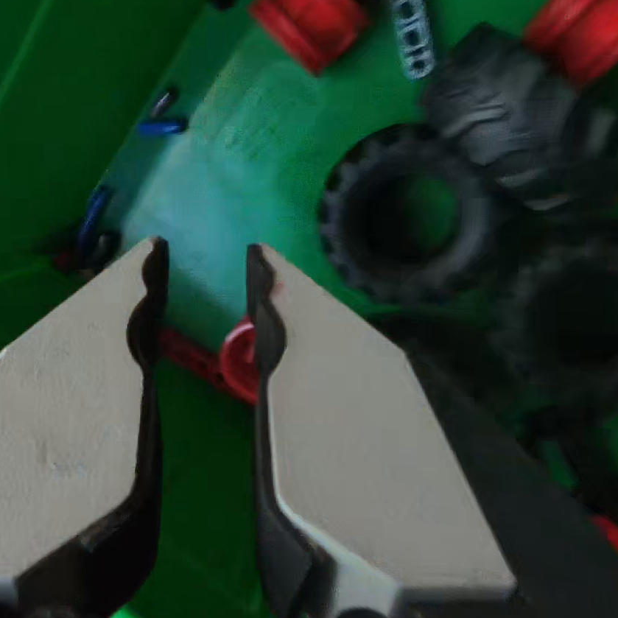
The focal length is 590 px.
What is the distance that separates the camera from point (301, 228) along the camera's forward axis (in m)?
0.211

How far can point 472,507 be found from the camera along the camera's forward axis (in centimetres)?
7.6

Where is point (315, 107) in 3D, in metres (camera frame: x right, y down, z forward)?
(0.000, -0.067, 0.199)

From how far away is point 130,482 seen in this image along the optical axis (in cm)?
7.2

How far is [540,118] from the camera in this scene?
143 mm

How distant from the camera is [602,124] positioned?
143 mm

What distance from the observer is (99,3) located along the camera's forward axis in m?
0.146

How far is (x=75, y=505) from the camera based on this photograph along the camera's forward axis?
0.223 feet

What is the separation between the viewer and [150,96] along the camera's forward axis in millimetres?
203

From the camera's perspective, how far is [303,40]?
0.559 feet
